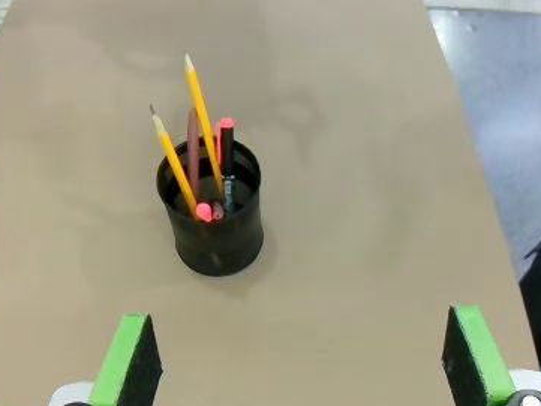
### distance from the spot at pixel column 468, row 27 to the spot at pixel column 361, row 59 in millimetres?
Going straight from the spot at pixel column 468, row 27 to the spot at pixel column 361, row 59 covers 1749 mm.

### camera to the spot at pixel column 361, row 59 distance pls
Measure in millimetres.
In camera coordinates, the spot at pixel column 361, row 59 has a depth of 637 mm.

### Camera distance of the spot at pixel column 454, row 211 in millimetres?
In camera coordinates, the spot at pixel column 454, row 211 has a depth of 520 mm.

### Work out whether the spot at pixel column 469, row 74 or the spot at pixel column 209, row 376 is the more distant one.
In this photo, of the spot at pixel column 469, row 74 and the spot at pixel column 209, row 376, the more distant one is the spot at pixel column 469, row 74.

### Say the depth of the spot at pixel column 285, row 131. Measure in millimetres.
The z-distance from the camera to the spot at pixel column 285, row 131 is 576 mm.

